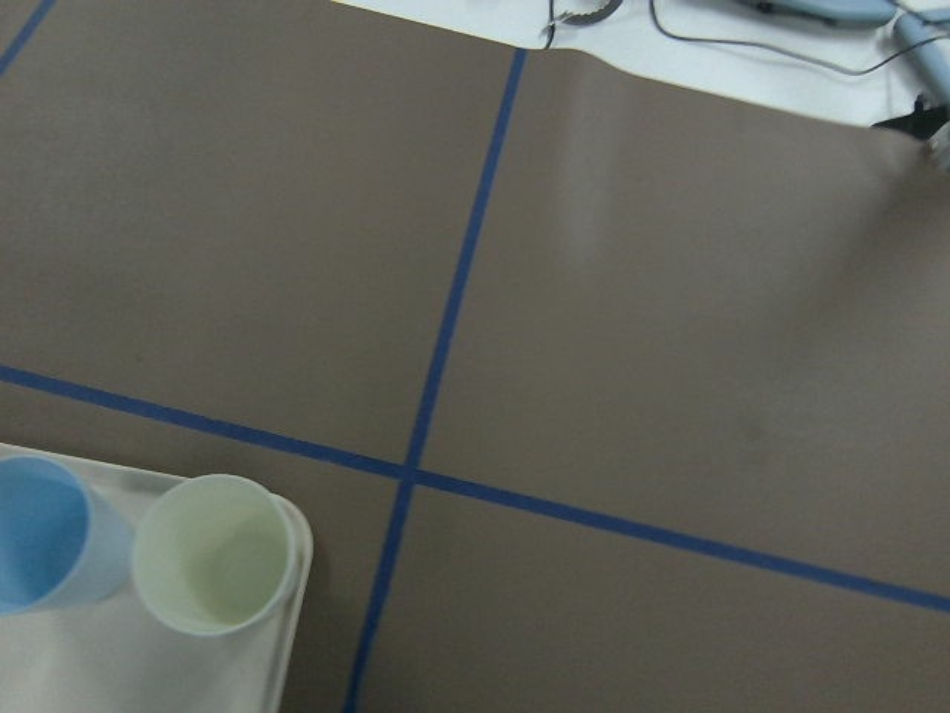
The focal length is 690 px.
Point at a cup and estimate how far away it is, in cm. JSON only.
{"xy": [64, 538], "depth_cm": 40.7}
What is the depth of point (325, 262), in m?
0.502
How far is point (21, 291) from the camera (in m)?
0.474
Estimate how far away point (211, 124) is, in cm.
54.4
